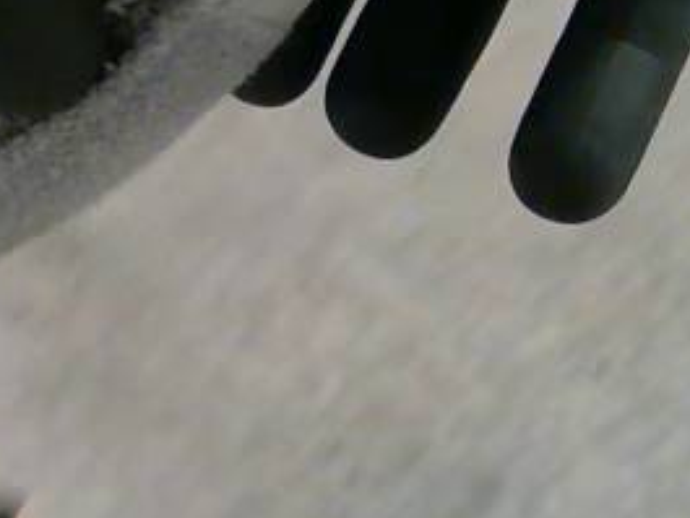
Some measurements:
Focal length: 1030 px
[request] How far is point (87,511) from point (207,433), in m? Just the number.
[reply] 0.103
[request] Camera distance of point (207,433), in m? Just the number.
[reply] 0.705
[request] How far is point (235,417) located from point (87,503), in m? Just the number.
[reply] 0.123
